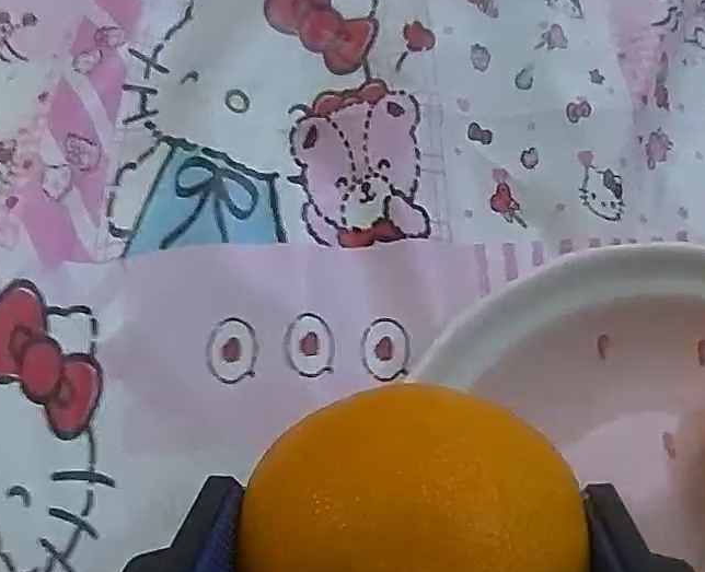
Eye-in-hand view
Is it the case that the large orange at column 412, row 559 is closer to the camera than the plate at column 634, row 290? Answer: Yes.
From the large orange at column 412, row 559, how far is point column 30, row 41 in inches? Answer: 9.4 in.
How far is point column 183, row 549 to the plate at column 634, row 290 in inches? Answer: 6.0 in.
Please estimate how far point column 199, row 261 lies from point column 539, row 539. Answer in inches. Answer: 5.4 in.
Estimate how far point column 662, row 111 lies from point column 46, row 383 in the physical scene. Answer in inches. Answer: 9.1 in.
